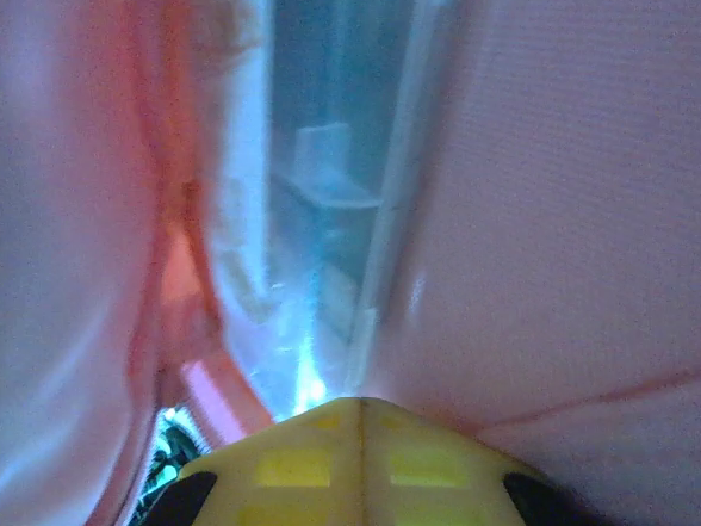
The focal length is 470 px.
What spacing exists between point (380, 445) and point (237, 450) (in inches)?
0.85

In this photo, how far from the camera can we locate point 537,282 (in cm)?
6.5

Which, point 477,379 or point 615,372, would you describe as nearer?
point 615,372

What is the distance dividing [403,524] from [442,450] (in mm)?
18

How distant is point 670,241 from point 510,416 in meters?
0.037

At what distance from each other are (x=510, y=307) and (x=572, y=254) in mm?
13

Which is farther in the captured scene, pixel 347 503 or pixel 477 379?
pixel 477 379

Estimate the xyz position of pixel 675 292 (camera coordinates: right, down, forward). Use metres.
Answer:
(0.036, 0.003, 0.051)

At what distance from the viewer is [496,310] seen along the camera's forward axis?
72 millimetres

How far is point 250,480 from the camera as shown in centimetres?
6.3

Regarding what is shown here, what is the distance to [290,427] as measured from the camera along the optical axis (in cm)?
7.8

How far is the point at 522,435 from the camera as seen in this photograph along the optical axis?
0.072 m

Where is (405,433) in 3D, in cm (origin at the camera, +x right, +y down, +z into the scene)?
(0.9, 2.7, 7.6)

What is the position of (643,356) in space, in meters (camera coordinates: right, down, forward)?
(0.035, 0.011, 0.055)

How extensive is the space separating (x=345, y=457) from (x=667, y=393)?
0.042 m

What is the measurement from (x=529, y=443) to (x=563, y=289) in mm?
25

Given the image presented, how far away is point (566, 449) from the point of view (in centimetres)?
6.5

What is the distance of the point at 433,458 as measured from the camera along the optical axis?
0.071 metres

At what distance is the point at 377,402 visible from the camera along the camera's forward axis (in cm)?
8.8

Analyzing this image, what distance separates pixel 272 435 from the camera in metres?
0.075
